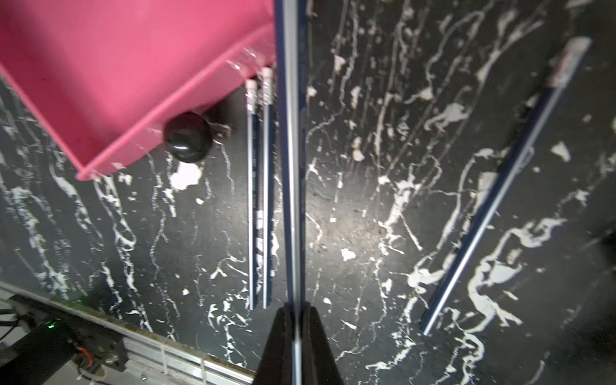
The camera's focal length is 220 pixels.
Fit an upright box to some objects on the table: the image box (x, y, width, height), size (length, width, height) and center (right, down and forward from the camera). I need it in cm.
- black ball: [163, 112, 50, 51], [2.6, 2.1, 3.7], [-7.1, -3.6, 14.2] cm

